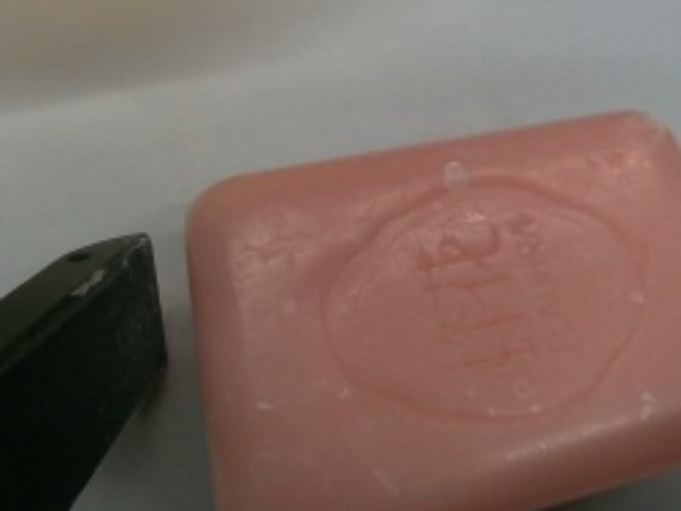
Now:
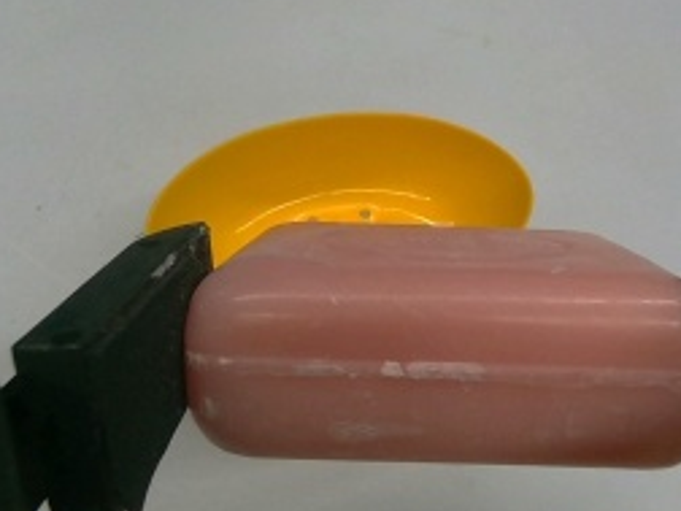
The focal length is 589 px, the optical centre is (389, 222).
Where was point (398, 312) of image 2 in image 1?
moved
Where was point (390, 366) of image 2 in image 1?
moved
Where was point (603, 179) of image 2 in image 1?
out of view
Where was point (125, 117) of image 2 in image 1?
out of view
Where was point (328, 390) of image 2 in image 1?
moved
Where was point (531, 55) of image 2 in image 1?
out of view
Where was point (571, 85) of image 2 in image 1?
out of view
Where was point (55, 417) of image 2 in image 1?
on the gripper
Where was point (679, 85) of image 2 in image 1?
out of view
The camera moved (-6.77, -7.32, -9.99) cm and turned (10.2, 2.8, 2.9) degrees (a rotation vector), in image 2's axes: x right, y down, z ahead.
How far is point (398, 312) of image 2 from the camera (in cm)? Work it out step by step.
Match in image 1: it moved, so can't triangulate
Depth ≈ 7.4 cm
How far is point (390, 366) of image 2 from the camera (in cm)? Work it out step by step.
Match in image 1: it moved, so can't triangulate
Depth ≈ 7.3 cm
